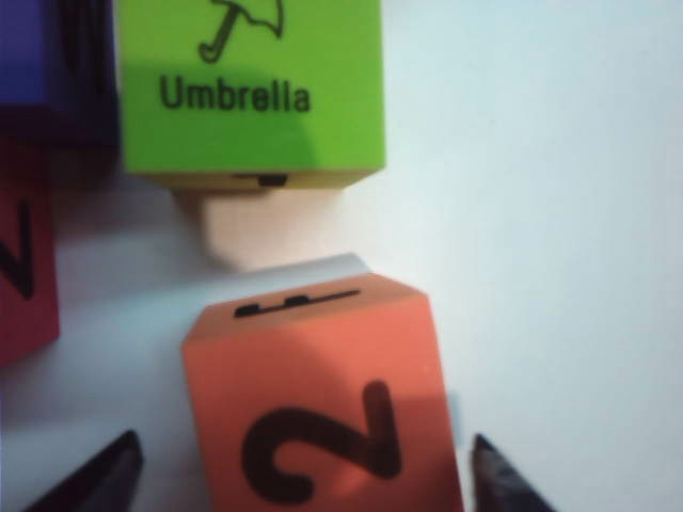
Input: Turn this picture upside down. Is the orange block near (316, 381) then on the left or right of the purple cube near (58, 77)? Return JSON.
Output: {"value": "left"}
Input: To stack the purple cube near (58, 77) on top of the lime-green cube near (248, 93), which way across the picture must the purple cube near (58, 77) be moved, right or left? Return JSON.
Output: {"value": "right"}
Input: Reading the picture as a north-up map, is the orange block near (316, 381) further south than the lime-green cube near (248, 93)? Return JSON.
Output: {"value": "yes"}
